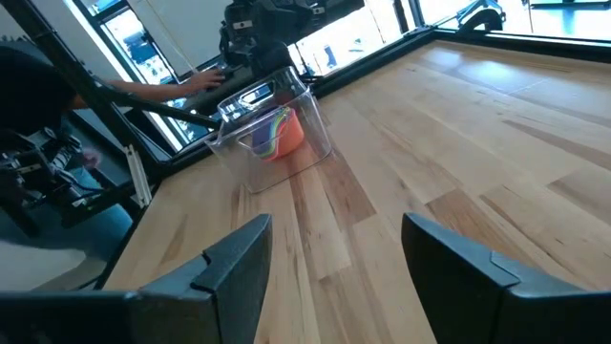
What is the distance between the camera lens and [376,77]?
669mm

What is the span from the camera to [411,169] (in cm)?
36.2

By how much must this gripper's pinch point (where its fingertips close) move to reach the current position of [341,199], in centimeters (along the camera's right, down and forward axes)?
(2.6, 1.3, 26.8)

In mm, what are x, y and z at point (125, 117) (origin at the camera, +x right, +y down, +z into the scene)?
(-437, -132, 720)

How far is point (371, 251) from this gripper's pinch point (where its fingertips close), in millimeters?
194

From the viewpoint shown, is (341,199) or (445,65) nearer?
(341,199)

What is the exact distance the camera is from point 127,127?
696mm

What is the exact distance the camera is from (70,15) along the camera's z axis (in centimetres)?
278.6

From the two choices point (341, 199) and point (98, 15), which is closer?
point (341, 199)

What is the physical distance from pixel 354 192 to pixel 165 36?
328.2 cm

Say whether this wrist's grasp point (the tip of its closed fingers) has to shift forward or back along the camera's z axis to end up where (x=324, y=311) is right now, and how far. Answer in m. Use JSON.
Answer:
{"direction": "forward", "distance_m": 0.152}

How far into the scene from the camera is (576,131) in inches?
11.71

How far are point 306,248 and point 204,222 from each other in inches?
8.68

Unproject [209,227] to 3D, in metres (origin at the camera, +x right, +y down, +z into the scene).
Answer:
(-0.152, 0.081, 0.460)

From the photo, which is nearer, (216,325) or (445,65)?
(216,325)

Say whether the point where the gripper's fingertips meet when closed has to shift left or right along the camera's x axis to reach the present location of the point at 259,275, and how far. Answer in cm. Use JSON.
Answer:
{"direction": "left", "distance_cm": 2.5}

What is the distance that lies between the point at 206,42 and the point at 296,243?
3137 mm

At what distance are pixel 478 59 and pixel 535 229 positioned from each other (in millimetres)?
383

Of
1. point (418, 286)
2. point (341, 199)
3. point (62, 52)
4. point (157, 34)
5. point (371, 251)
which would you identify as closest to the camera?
point (418, 286)

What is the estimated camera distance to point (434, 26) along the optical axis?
719 millimetres

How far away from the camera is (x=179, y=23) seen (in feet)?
9.562

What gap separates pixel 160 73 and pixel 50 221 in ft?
9.467

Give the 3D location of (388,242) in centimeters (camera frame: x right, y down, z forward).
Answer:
(7.2, 6.5, 29.1)

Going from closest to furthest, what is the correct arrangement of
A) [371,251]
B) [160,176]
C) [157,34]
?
[371,251] < [160,176] < [157,34]

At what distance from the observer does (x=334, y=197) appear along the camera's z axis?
0.386 metres

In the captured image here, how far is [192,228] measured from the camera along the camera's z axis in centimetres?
48.2

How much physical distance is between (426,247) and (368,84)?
616 mm
